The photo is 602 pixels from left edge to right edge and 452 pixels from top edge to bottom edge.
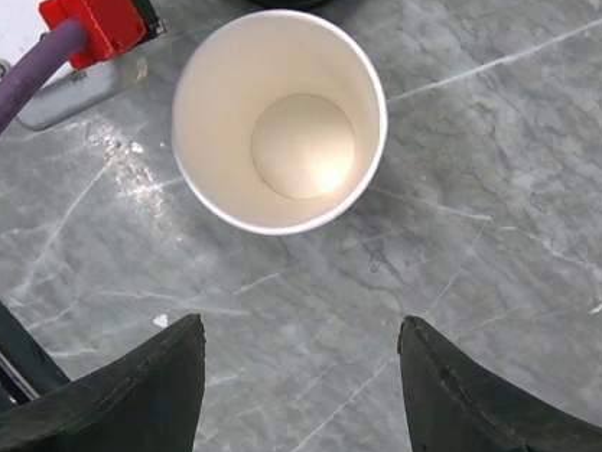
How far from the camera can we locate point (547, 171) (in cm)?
32.6

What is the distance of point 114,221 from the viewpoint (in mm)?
355

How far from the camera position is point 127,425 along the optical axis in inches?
3.59

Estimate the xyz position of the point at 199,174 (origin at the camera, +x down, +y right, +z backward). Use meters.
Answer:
(-0.022, -0.043, -0.245)

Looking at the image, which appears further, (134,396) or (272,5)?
(272,5)

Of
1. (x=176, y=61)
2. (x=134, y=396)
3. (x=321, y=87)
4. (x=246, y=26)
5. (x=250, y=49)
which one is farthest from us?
(x=176, y=61)

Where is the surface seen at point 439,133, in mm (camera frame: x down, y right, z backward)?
(-54, 81, -331)

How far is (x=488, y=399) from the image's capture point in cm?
8.7

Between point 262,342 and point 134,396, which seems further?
point 262,342

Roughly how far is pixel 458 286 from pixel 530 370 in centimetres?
6.7

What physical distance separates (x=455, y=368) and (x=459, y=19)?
27.4 centimetres

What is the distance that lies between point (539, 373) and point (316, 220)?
0.192 metres

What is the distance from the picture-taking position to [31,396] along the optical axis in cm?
37.0

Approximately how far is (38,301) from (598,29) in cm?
37.3

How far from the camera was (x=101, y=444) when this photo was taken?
8.1 centimetres

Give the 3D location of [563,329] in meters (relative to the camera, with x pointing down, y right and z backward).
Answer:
(0.062, 0.156, -0.328)

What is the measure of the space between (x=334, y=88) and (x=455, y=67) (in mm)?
79

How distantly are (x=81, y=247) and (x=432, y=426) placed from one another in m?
0.303

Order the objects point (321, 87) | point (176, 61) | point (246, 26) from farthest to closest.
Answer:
point (176, 61) > point (321, 87) > point (246, 26)

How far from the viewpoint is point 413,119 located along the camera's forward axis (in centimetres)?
33.3

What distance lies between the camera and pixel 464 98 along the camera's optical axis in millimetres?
329

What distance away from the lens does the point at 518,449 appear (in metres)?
0.062
